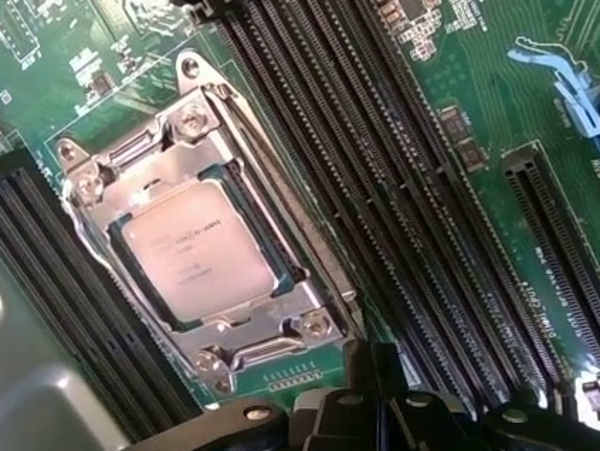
**Can you tell me which is farther away, the motherboard @ (464, 68) or the silvery cpu cover @ (240, 331)? Tell me briefly.**
The silvery cpu cover lies farther out.

**The spot at pixel (552, 125) vs the spot at pixel (121, 273): is the first one nearer the camera?**
Yep.

**Taking the spot at pixel (353, 88) as the closer one, how much farther is the spot at pixel (7, 117)? Tell me briefly.**
by 51 mm

**The spot at pixel (515, 253) — depth? Tell me briefly.**
The depth is 140 mm.

**Which has the larger depth value, the spot at pixel (555, 369) or the spot at pixel (267, 321)? Tell me briefly.**
The spot at pixel (267, 321) is the farther one.

